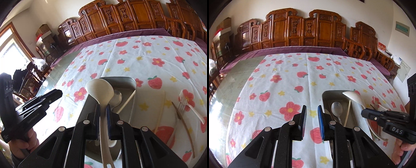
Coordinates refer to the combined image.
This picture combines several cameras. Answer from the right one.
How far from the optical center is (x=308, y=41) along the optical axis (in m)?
1.069

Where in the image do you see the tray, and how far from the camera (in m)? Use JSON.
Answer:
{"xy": [325, 94], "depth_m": 0.246}

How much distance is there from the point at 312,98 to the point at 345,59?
48.8 centimetres

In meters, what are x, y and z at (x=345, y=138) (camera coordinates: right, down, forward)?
(0.029, 0.044, 0.055)

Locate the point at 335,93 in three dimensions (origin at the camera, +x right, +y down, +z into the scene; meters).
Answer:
(0.076, 0.018, 0.255)

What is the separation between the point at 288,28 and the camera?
92.1cm

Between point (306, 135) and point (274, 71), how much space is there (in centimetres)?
34.6

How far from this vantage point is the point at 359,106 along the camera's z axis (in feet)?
0.705

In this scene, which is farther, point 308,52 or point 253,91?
point 308,52

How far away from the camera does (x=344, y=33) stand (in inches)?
39.52

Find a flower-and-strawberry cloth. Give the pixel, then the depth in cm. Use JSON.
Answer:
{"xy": [289, 80], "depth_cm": 34.6}

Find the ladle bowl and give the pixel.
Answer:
[353,97]

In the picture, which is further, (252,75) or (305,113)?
(252,75)

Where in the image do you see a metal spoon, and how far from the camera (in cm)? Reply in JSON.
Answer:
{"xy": [336, 109], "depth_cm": 23.0}

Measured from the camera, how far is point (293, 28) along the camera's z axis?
92.8cm

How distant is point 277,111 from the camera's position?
0.235 metres

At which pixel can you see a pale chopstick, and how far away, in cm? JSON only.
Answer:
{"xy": [347, 112], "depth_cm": 24.8}

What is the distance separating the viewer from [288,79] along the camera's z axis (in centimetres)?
35.0

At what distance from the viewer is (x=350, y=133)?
0.214ft

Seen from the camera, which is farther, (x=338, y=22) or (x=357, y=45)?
(x=338, y=22)

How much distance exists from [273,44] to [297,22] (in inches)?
20.08

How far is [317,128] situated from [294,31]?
4.133 ft
